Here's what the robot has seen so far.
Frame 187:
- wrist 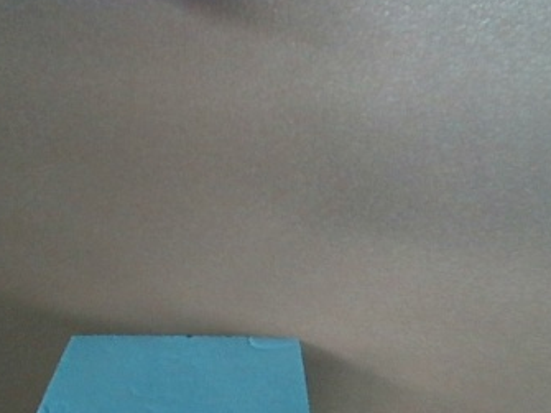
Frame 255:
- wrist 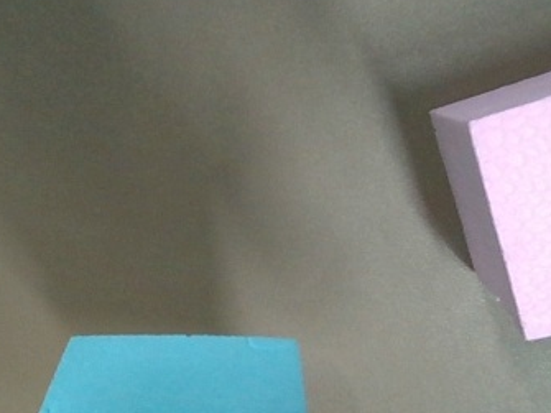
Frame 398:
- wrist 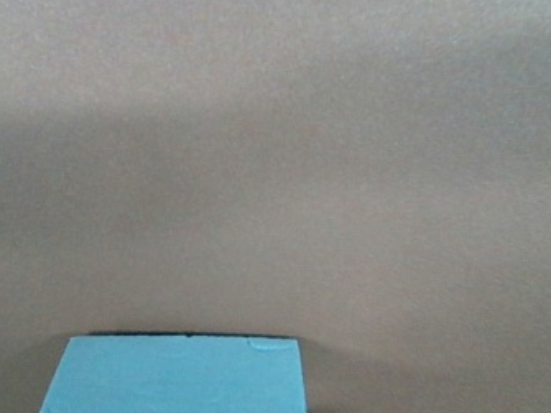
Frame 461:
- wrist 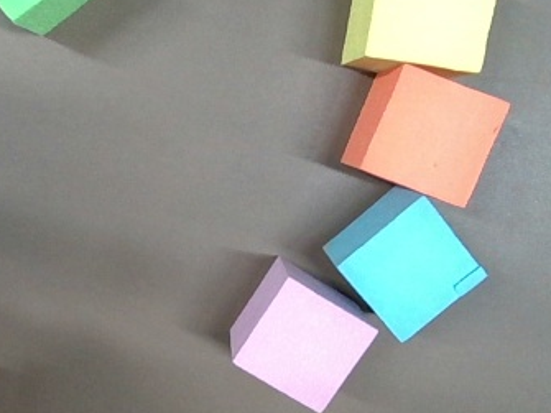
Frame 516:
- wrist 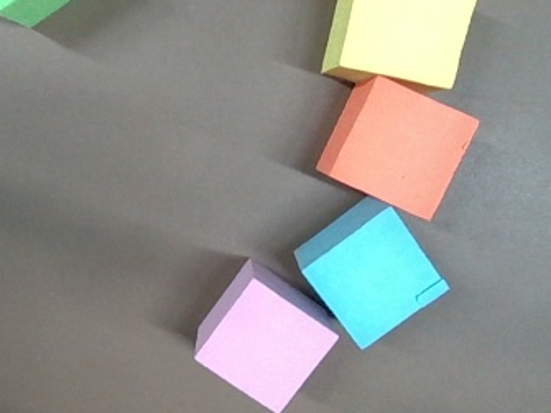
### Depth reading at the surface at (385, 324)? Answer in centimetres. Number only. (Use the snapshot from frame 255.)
23.6

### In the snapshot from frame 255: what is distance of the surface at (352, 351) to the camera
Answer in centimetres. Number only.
24.0

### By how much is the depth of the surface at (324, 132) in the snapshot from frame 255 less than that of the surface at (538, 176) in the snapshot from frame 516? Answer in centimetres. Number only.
19.7

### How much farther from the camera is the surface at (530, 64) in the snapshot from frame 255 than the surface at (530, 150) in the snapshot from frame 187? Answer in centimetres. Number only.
6.5

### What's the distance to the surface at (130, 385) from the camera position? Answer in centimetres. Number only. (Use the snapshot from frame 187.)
14.1

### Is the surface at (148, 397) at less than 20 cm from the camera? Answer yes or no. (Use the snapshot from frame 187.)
Yes.

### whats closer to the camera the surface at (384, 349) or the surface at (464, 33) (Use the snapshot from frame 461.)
surface at (464, 33)

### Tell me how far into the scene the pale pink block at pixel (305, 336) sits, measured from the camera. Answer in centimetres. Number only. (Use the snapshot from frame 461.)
35.4

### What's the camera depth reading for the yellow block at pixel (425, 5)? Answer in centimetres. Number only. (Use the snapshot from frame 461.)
33.9

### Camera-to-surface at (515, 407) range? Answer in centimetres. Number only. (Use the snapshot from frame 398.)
17.6

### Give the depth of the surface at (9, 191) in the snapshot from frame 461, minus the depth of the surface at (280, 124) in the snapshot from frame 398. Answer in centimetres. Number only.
23.5

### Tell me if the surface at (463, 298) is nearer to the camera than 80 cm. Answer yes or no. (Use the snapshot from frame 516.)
Yes.

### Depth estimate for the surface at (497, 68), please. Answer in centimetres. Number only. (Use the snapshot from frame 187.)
14.3

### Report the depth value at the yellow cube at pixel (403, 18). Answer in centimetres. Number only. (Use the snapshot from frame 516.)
34.4

